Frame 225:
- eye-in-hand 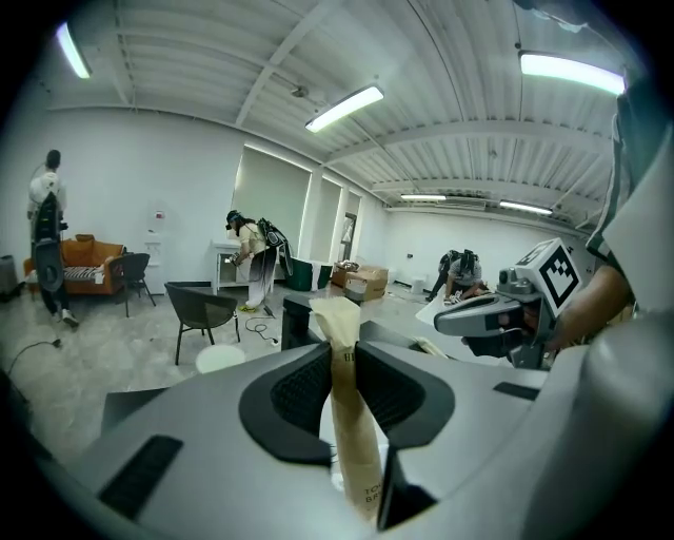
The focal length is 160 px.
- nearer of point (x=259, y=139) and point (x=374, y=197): point (x=259, y=139)
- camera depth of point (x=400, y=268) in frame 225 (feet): 17
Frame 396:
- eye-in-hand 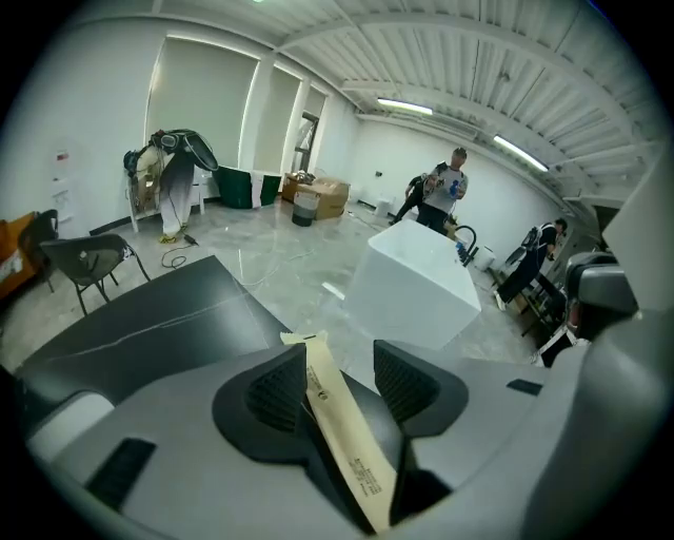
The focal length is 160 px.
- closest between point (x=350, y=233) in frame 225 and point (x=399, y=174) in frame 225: point (x=399, y=174) in frame 225
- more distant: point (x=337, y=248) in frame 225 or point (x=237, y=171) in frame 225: point (x=337, y=248) in frame 225
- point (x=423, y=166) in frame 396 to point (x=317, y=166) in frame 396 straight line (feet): 9
